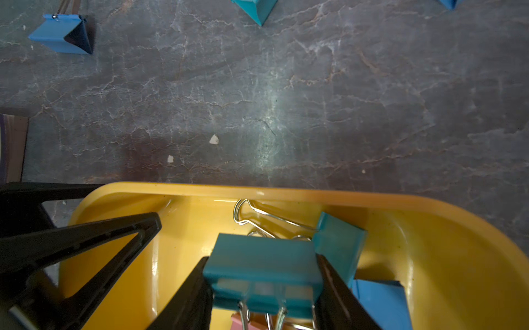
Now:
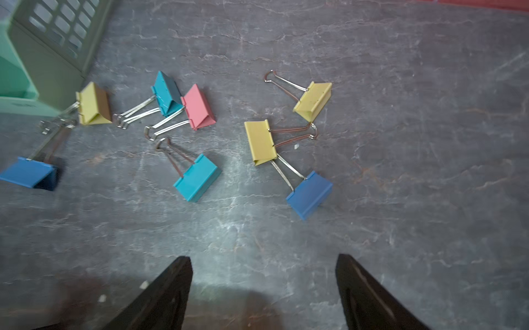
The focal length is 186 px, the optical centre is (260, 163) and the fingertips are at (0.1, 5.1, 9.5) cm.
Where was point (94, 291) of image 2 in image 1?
[160, 153]
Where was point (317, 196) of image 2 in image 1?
out of view
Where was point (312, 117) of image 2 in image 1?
out of view
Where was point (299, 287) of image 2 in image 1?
[447, 114]
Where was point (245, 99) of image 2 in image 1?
out of view
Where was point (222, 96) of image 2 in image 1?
out of view
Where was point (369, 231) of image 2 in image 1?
out of view
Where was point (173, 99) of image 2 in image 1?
out of view
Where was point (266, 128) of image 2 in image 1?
out of view
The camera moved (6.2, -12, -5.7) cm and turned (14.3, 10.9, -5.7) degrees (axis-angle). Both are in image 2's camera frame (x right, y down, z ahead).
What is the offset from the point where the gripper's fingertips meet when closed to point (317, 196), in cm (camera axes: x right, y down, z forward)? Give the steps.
Match in image 1: out of view, so can't triangulate
Depth ≈ 21.5 cm
Right of the camera = (x − centre x) × depth ÷ focal length = (317 − 260) × 21.5 ÷ 186 = 6.6 cm
Down from the camera = (y − centre y) × depth ÷ focal length = (196 − 163) × 21.5 ÷ 186 = 3.8 cm
Offset = (right, down, depth) − fingertips = (6.6, 3.8, 21.5) − (0.1, 5.1, 9.5) = (6.5, -1.3, 12.0) cm
If I closed now, would that point be between the fingertips? no
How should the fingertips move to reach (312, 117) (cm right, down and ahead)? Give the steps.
Match in image 1: out of view, so can't triangulate
Depth ≈ 25.1 cm
Right of the camera ≈ 7.0 cm
Down from the camera ≈ -5.8 cm
Offset = (right, down, depth) − fingertips = (7.0, -5.8, 25.1) − (0.1, 5.1, 9.5) = (6.9, -10.9, 15.6) cm
If I closed now, would that point be between the fingertips? no
